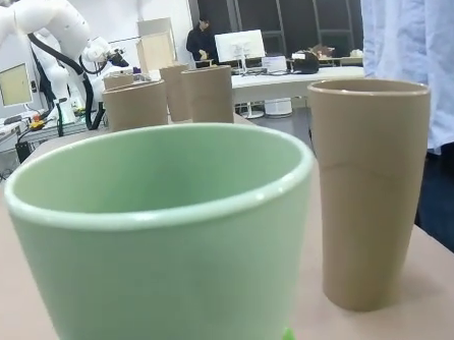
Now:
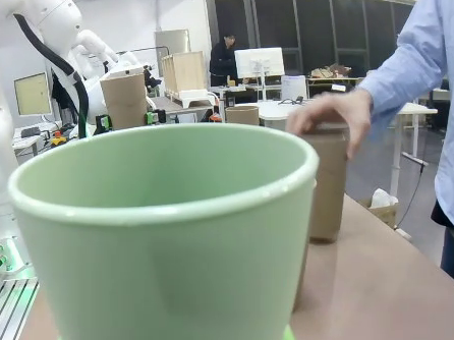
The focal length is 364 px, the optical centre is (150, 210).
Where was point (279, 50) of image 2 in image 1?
[258, 32]
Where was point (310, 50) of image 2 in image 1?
[293, 32]
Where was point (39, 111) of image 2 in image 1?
[21, 100]
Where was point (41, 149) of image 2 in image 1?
[21, 133]
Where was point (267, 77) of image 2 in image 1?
[247, 60]
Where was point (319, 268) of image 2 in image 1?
hidden
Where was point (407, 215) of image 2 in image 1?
hidden
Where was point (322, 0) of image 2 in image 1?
out of view
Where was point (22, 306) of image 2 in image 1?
out of view
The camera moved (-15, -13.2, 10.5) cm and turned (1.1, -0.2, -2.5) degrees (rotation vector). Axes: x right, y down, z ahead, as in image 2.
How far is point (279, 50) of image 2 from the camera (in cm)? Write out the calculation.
Same point in image 1: (258, 32)
Lens distortion: too large to triangulate
Estimated depth ≈ 489.6 cm
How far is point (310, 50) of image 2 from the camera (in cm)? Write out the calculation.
Same point in image 1: (293, 32)
Lens distortion: too large to triangulate
Estimated depth ≈ 579.8 cm
